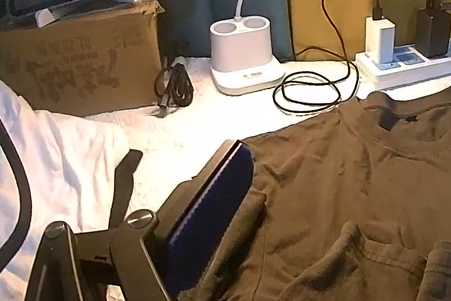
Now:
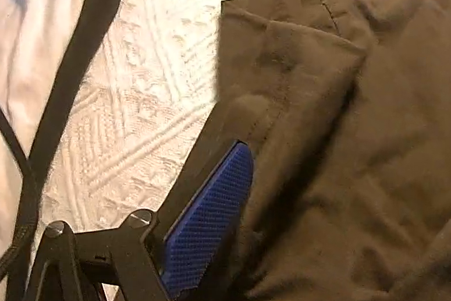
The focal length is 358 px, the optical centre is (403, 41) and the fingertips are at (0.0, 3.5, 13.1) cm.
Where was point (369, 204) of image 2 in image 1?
[276, 266]
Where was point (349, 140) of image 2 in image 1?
[262, 239]
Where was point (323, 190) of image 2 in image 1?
[249, 266]
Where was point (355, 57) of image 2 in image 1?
[260, 197]
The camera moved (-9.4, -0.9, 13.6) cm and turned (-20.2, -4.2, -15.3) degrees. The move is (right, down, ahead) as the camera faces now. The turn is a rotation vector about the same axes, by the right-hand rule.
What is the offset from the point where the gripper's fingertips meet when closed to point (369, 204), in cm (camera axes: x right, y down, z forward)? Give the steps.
Same point in image 1: (276, 266)
Lens distortion: too large to triangulate
Depth: about 12.7 cm
Right of the camera: about -1.3 cm
Down from the camera: about 6.3 cm
From the fingertips = (right, down, depth) - fingertips = (-1.3, 6.3, 12.7) - (0.0, 3.5, 13.1) = (-1.3, 2.8, -0.4) cm
Would closing now pinch that exact spot? no
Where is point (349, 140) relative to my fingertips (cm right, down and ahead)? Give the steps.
Same point in image 1: (262, 239)
Lens distortion: too large to triangulate
Depth: about 14.5 cm
Right of the camera = (x - centre x) * depth / focal length = (349 - 403) * 14.5 / 358 = -2.2 cm
Down from the camera = (y - centre y) * depth / focal length = (140 - 41) * 14.5 / 358 = 4.0 cm
From the fingertips = (right, down, depth) - fingertips = (-2.2, 4.0, 14.5) - (0.0, 3.5, 13.1) = (-2.2, 0.5, 1.4) cm
Would closing now pinch that exact spot? maybe
